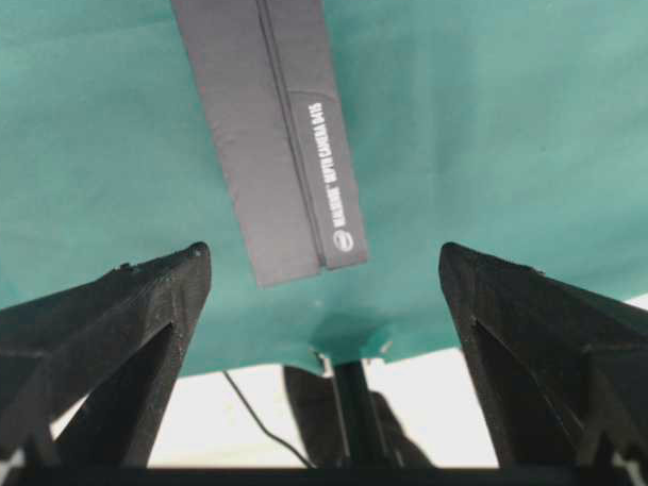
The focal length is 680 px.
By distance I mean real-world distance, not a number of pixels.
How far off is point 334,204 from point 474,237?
0.155 m

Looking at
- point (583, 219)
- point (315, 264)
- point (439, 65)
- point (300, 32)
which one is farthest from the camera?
point (583, 219)

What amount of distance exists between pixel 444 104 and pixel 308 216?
0.399ft

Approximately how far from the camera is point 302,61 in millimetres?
261

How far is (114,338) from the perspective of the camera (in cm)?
11.3

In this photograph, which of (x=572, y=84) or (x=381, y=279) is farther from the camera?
(x=381, y=279)

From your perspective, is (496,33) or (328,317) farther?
(328,317)

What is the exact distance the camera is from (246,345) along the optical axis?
440 mm

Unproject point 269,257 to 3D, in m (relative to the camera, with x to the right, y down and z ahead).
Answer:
(-0.025, 0.007, 0.308)

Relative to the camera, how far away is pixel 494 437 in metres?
0.128

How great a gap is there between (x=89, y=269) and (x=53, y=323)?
0.305 metres

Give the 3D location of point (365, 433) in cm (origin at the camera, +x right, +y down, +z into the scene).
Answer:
(2.5, 11.3, 40.3)

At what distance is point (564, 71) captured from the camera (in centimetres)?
37.0

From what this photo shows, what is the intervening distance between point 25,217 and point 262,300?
146mm

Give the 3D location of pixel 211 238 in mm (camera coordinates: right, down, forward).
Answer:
(-66, -2, 396)

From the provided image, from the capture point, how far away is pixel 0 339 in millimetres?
99

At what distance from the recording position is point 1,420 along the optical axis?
3.51 inches

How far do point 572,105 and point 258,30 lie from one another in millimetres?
209

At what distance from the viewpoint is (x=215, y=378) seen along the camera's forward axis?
0.460 m

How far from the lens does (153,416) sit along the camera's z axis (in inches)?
5.30

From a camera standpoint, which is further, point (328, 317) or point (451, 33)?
point (328, 317)

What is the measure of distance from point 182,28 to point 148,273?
0.145m

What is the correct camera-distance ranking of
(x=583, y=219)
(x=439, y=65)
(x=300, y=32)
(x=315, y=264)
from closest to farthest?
(x=300, y=32) < (x=315, y=264) < (x=439, y=65) < (x=583, y=219)
